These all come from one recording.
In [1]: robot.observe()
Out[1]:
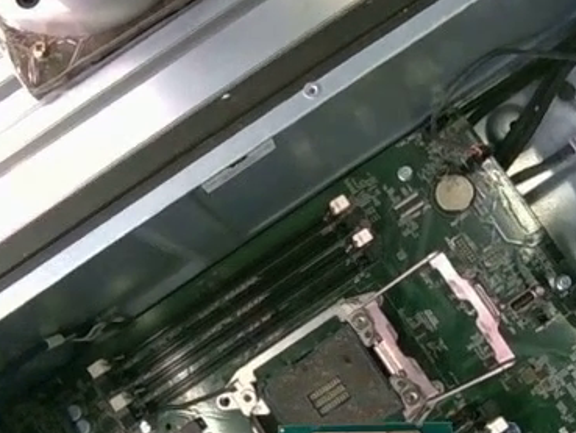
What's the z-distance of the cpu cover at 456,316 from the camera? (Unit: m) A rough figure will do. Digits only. 0.31
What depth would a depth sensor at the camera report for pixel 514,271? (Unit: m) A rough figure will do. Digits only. 0.32
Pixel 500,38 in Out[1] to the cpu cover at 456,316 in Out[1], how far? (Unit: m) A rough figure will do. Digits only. 0.14
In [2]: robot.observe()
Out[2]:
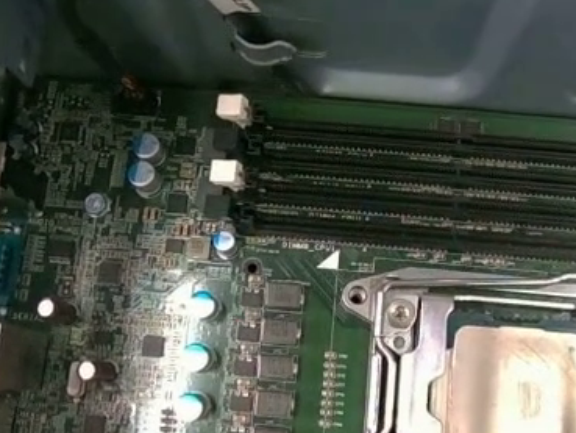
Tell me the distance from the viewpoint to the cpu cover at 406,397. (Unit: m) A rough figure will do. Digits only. 0.17
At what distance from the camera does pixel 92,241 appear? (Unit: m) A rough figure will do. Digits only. 0.19
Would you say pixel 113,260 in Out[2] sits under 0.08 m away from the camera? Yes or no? No
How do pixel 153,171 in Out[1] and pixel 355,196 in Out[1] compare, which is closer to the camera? pixel 153,171 in Out[1]
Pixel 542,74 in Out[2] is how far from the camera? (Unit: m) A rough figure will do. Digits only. 0.18
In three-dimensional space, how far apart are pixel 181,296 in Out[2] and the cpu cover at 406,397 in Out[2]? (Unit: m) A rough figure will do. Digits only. 0.07
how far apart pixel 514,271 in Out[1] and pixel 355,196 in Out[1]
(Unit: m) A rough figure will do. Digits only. 0.09
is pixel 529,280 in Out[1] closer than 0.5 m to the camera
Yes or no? Yes
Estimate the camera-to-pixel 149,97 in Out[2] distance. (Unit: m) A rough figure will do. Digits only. 0.20
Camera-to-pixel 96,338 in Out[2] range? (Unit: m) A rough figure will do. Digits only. 0.18
